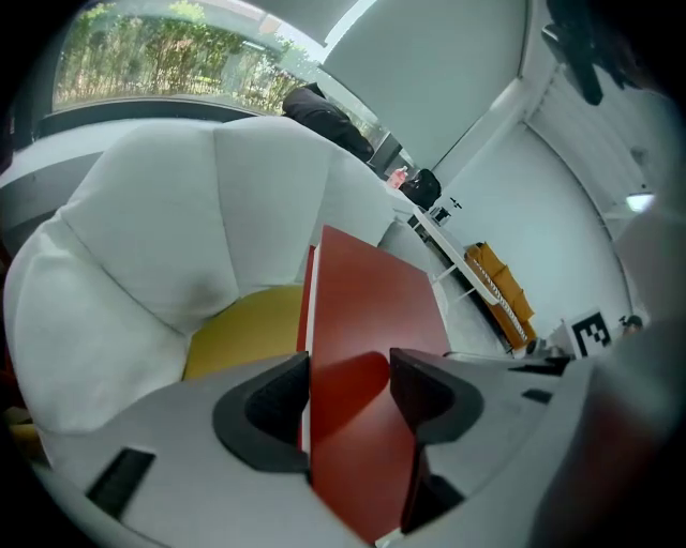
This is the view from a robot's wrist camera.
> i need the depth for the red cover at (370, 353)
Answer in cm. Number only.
9
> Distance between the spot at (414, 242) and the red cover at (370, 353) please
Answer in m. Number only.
0.42
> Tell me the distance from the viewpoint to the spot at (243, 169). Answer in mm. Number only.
209
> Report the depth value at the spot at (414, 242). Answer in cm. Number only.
45
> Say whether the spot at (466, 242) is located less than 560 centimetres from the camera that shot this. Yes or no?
Yes.
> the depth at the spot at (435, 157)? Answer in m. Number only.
1.33
